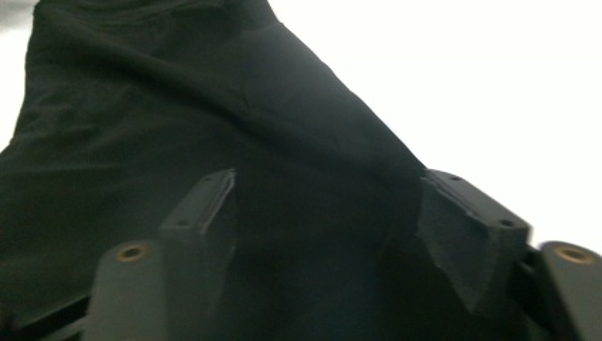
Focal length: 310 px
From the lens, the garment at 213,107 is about 0.19 m away.
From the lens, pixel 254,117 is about 0.18 m away.
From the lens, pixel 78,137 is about 0.18 m away.
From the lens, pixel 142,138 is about 0.18 m away.
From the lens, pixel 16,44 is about 0.25 m away.
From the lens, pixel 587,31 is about 0.21 m away.
